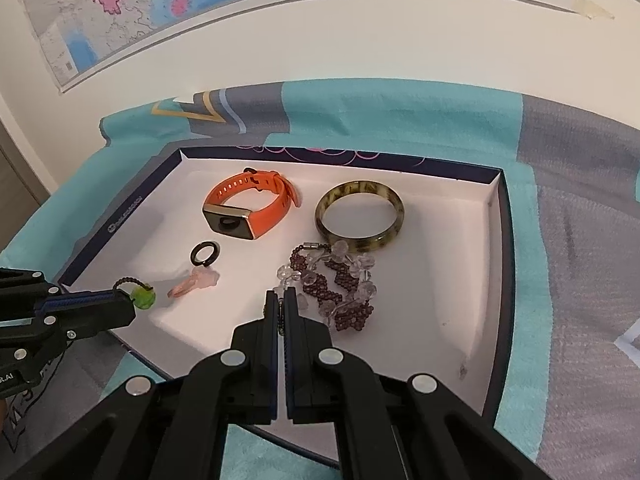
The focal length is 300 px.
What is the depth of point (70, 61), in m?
0.46
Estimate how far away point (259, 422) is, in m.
0.07
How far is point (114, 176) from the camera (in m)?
0.39
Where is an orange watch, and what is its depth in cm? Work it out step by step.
Position in the image: (227, 220)
Edges: (211, 228), (286, 179)
Size in pixels = √((286 − 211)² + (228 − 179)²) = 90 px
Real size ≈ 6.9 cm
Depth = focal length × real size / size in pixels = 300 × 6.9 / 90 = 23.0 cm
